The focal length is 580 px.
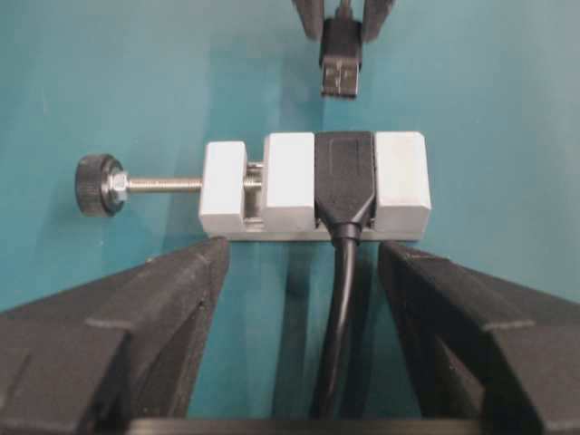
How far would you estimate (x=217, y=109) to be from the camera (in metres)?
0.193

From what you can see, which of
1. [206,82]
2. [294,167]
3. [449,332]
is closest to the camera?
[449,332]

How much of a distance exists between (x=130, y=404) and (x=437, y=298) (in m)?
0.061

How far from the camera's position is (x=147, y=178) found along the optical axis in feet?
0.596

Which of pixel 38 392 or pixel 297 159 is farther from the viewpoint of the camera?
pixel 297 159

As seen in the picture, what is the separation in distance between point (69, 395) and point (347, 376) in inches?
3.04

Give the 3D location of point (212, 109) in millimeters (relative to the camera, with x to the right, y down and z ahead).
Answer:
(-23, -35, 193)

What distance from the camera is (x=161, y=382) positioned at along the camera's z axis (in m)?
0.127

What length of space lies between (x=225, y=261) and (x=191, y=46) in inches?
3.47

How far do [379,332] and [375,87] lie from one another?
8.4cm

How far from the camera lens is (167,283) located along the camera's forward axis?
11.7cm

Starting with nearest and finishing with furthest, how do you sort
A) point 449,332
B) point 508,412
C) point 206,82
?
point 508,412 < point 449,332 < point 206,82

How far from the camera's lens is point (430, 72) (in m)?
0.192

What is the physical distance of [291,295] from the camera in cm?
15.8

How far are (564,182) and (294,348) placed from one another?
0.303 feet

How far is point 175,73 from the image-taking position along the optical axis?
20.3 centimetres

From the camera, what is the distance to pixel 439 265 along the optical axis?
0.131 meters

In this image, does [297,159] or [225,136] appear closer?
[297,159]

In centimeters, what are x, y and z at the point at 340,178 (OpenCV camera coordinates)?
(1.5, -0.9, 14.7)

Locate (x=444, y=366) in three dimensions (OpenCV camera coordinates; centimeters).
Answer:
(3.7, 3.4, 12.8)

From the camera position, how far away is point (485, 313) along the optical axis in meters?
0.098

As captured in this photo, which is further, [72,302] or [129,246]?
[129,246]

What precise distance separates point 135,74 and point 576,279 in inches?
6.10
